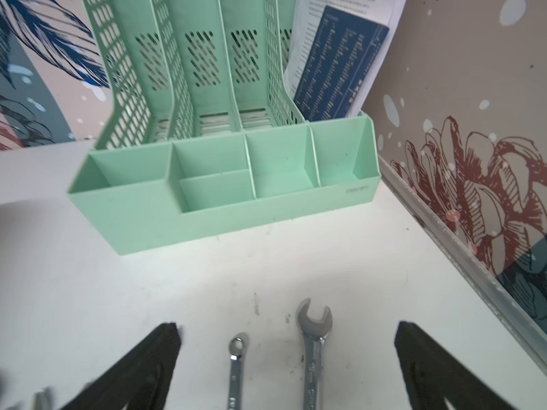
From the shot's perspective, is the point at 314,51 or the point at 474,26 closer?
the point at 474,26

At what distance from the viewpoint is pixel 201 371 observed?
19.0 centimetres

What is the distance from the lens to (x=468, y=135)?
271 mm

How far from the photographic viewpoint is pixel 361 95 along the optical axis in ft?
0.924

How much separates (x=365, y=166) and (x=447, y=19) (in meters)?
0.190

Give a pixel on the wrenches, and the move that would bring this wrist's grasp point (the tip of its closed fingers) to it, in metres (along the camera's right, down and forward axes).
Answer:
(313, 352), offset (0.030, 0.066, 0.099)

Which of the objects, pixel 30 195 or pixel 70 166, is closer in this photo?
pixel 30 195

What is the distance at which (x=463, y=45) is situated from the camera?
26.1 centimetres

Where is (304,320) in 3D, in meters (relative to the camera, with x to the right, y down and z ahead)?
(0.029, 0.099, 0.212)

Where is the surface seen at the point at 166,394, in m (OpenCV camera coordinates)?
(-0.041, 0.067, 0.089)

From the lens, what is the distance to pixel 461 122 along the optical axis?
0.278 m

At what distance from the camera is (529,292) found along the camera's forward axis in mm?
230

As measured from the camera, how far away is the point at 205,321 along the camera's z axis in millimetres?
216

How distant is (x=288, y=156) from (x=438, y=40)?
0.784 feet

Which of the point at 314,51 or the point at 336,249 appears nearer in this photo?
the point at 336,249

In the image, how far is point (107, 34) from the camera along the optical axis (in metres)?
0.317

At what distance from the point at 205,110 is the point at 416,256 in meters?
0.447

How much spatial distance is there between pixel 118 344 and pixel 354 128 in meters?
0.328

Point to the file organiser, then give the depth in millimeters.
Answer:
(225,220), 272 millimeters
